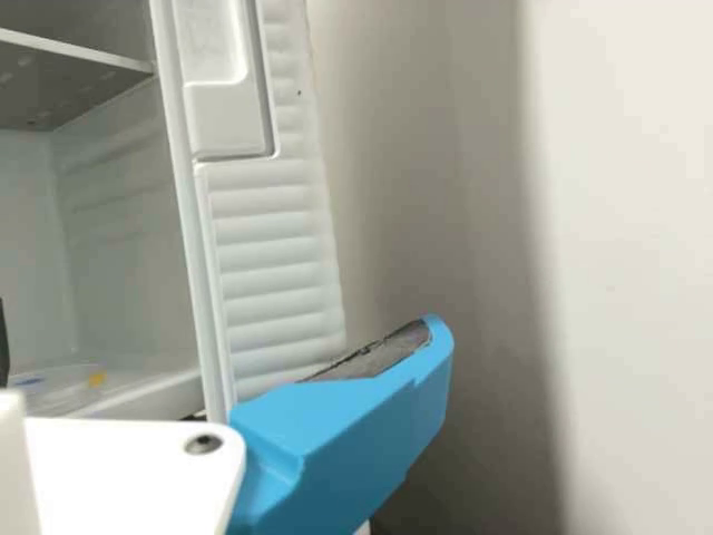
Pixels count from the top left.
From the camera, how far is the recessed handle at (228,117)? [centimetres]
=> That's 12.3 centimetres.
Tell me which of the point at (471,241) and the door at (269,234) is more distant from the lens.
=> The more distant is the point at (471,241).
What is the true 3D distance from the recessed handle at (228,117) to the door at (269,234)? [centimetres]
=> The distance is about 3.1 centimetres.
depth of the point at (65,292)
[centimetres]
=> 54.3 centimetres from the camera.
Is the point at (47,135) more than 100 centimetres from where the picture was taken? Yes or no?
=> no
